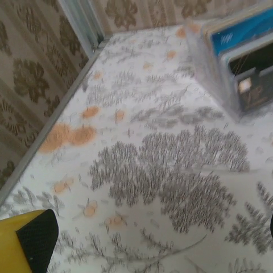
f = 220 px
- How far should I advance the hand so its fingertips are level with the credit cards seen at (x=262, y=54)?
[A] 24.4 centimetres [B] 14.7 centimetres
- [B]
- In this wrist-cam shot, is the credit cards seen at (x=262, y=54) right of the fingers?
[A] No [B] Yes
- [B]
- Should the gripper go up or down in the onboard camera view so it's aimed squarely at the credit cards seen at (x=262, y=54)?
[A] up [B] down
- [A]
